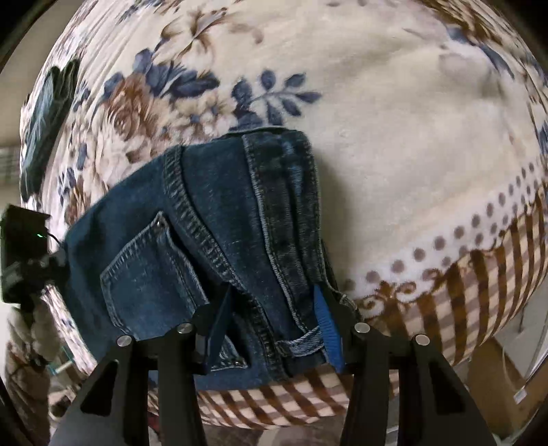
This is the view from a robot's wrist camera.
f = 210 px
The estimated depth of the spot at pixel (435, 319) from the camera is 142 millimeters.
Between the spot at pixel (269, 103) and the spot at pixel (295, 187), the more distant from the lens is the spot at pixel (269, 103).
Relative to the camera, the spot at pixel (348, 343) sits at a depth of 65 millimeters.
From the viewpoint of this photo, the spot at pixel (102, 180) is 209 millimeters away.
When the spot at pixel (189, 96) and the spot at pixel (248, 406) are compared by distance to the camera, the closer is the spot at pixel (189, 96).
The estimated distance from the spot at pixel (269, 103) to the spot at pixel (435, 319) is 243 millimeters.
